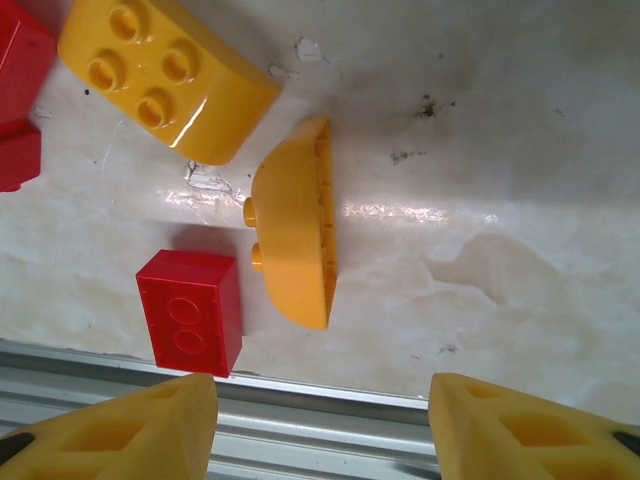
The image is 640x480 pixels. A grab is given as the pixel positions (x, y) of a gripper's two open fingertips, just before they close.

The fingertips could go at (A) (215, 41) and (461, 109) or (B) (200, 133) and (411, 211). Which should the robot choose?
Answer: B

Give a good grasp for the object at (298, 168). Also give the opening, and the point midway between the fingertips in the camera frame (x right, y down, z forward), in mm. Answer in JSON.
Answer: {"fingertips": [[235, 213], [366, 212]], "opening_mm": 47, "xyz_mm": [-7, -11, 137]}

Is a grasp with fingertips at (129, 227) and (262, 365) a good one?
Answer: Yes

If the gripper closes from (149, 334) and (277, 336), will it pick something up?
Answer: Yes

